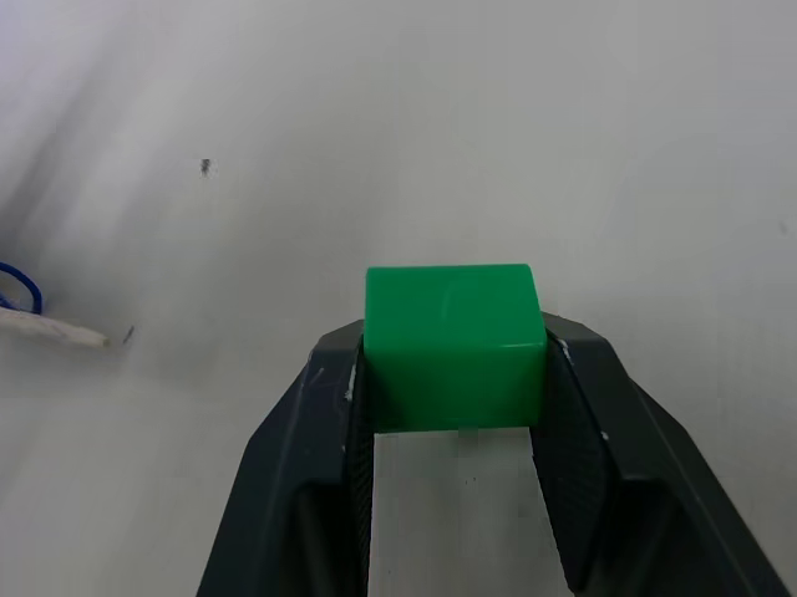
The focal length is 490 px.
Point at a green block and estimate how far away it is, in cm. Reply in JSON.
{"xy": [455, 335], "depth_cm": 7.6}
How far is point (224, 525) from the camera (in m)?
0.06
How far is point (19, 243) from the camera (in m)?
0.18
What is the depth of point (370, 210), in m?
0.14
